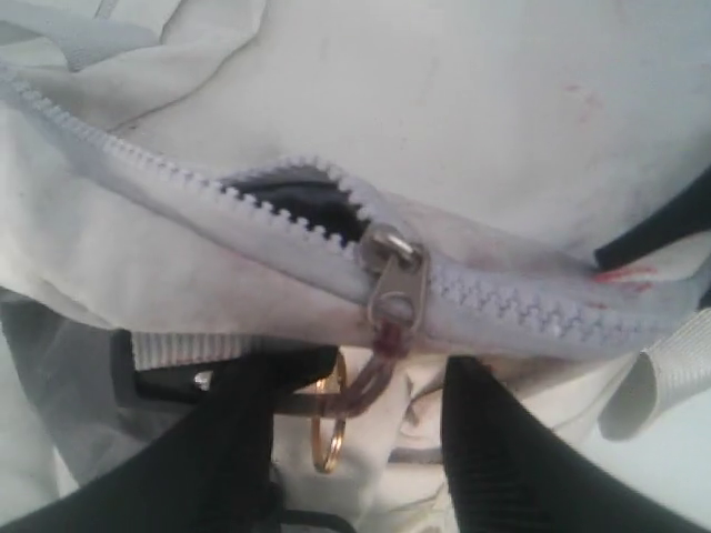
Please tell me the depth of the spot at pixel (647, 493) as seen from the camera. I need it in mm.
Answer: 273 mm
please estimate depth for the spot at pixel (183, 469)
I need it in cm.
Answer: 7.3 cm
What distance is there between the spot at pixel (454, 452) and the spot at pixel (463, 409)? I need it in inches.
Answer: 0.4 in
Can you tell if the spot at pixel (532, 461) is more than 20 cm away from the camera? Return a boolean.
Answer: False
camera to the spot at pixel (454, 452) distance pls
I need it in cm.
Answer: 10.4 cm
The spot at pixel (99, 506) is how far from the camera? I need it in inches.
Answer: 2.5 in
